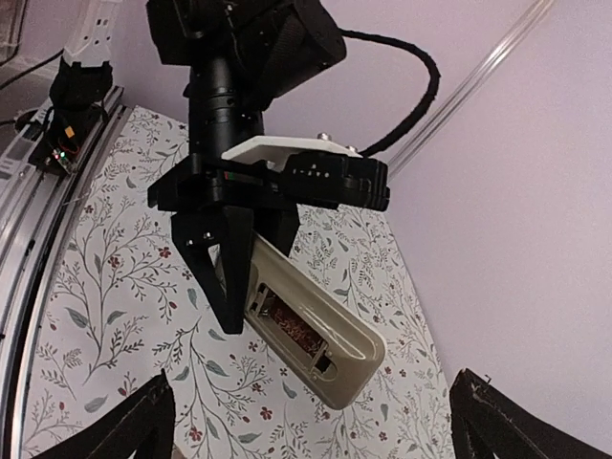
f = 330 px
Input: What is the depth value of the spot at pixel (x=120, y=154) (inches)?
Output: approximately 19.1 in
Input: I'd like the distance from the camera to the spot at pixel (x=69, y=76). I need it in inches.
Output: approximately 12.8 in
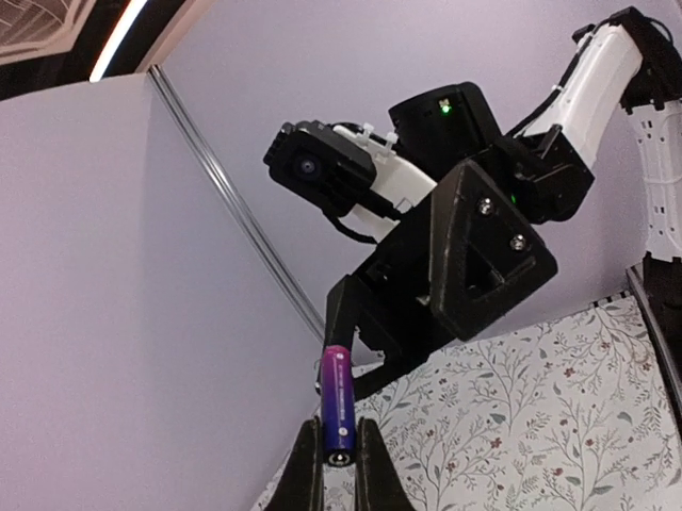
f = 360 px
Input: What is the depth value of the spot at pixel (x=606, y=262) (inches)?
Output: approximately 22.9 in
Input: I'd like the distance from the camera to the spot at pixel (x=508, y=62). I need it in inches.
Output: approximately 20.1 in
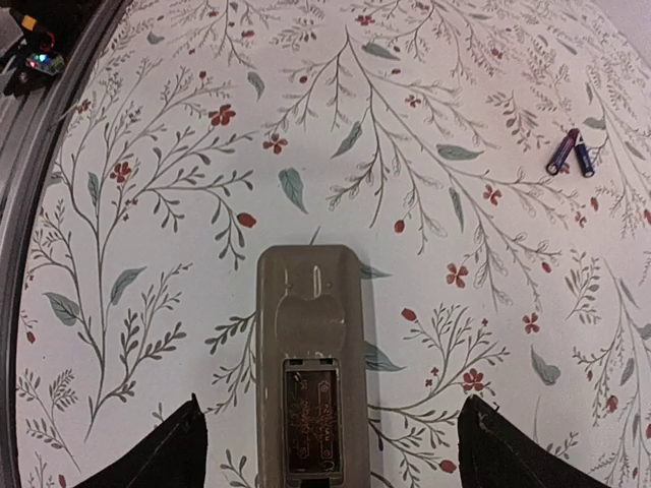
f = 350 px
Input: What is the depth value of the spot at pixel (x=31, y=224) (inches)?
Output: approximately 7.2 in
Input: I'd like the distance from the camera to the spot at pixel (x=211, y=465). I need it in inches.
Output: approximately 5.4 in
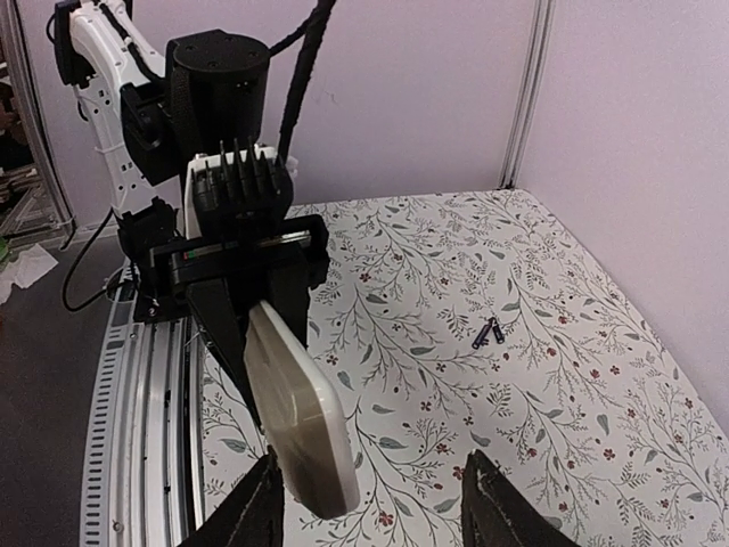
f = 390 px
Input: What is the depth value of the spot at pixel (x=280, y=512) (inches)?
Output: approximately 3.5 in
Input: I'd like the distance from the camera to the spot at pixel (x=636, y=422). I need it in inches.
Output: approximately 16.2 in
